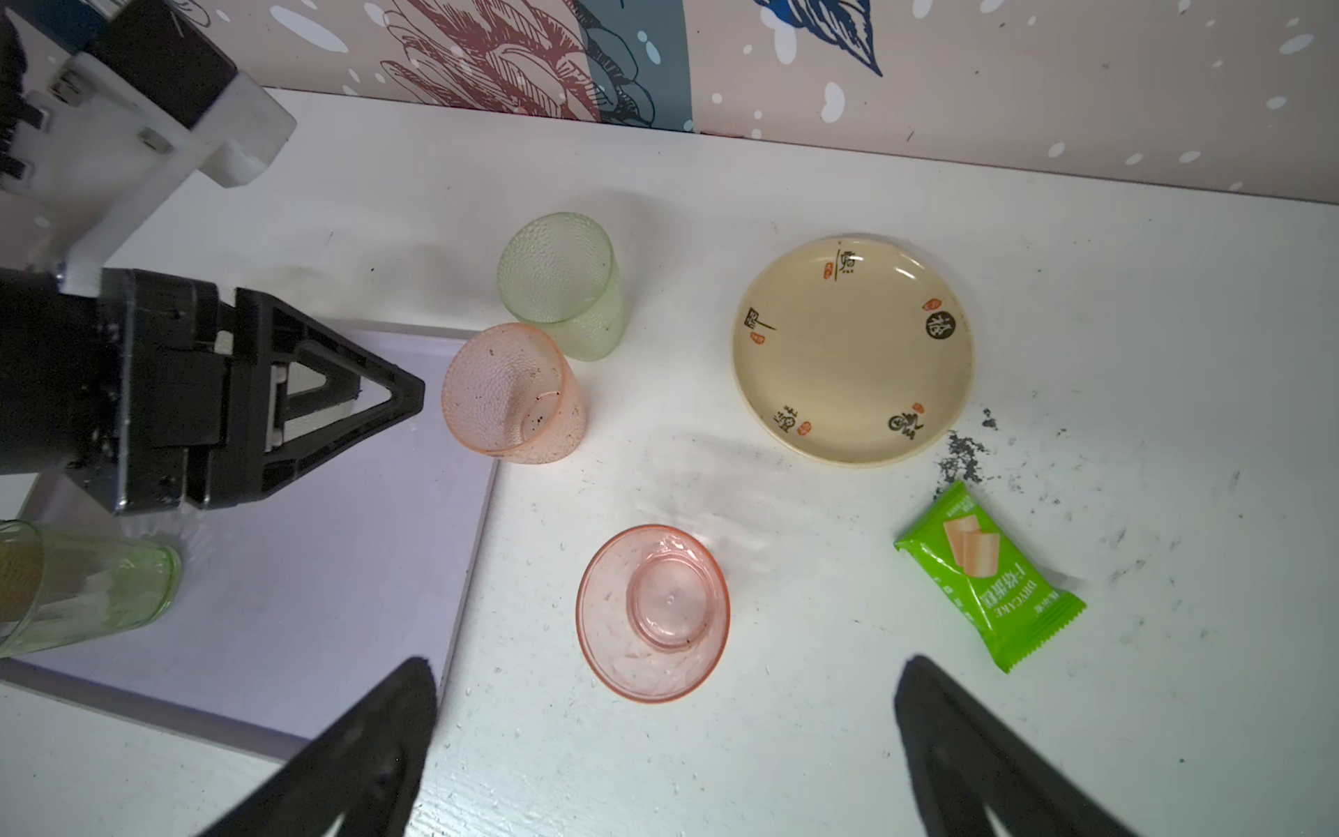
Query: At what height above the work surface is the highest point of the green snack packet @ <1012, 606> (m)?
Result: 0.019 meters
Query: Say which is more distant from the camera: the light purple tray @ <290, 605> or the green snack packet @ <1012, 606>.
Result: the light purple tray
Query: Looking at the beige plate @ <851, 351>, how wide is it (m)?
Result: 0.149 meters
